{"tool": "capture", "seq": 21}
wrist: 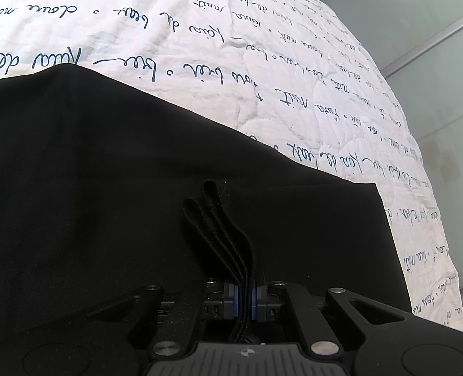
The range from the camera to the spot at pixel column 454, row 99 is 22.0 inches.
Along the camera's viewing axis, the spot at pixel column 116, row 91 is 5.6 inches out.
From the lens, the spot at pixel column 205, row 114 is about 7.1 inches away.
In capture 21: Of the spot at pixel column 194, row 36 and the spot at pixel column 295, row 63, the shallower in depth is the spot at pixel column 194, row 36.
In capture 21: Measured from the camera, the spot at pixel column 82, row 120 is 4.9 inches away.
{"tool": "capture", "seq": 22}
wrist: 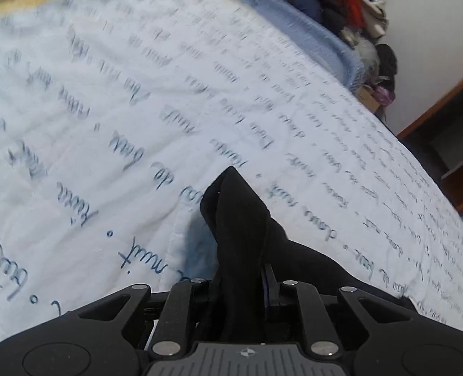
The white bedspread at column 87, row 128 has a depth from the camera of 7.9 inches.
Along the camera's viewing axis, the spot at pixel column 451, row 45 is 56.5 inches out.
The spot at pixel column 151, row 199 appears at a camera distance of 7.7 inches.
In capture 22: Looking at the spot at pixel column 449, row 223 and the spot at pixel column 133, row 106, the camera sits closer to the spot at pixel column 133, row 106.
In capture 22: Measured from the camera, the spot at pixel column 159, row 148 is 8.8 inches away.
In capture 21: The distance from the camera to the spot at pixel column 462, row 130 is 21.3 inches.
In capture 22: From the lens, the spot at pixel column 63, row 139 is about 7.2 inches away.
